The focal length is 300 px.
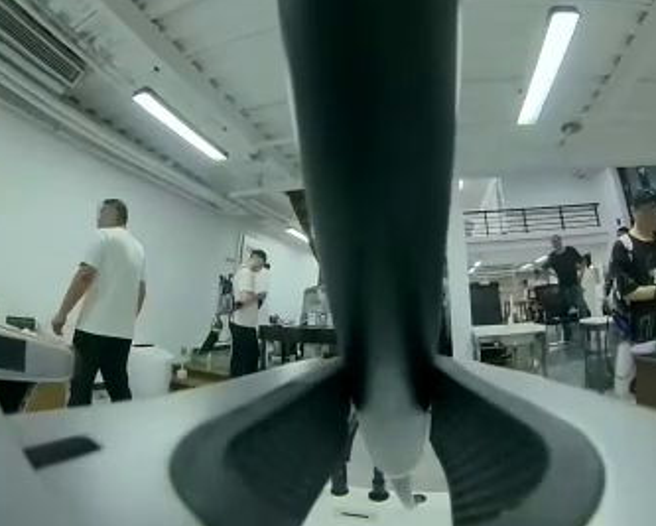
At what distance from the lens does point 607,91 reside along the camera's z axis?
1.64 m

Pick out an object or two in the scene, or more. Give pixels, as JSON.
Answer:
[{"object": "black handle", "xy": [363, 164]}]

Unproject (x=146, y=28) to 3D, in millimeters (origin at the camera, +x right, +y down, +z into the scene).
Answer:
(-1424, -1616, 1676)

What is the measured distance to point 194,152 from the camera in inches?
147.59

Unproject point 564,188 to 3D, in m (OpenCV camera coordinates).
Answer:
(4.323, -1.274, 4.271)

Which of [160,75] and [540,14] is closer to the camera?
[540,14]

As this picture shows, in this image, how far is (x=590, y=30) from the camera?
1.22 m

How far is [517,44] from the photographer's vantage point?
5.104 feet

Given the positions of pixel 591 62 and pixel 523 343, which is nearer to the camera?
pixel 591 62

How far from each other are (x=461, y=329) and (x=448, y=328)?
0.18 m

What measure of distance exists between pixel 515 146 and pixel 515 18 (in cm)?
200.7

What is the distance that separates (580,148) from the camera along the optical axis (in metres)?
2.70

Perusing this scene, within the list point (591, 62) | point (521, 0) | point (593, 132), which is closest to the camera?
point (521, 0)

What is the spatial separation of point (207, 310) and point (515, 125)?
503.2cm

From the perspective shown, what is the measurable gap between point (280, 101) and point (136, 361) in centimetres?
323.7

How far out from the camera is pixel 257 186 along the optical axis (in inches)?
169.04

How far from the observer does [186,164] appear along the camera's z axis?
13.416ft

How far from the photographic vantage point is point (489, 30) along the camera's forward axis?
150.7 cm
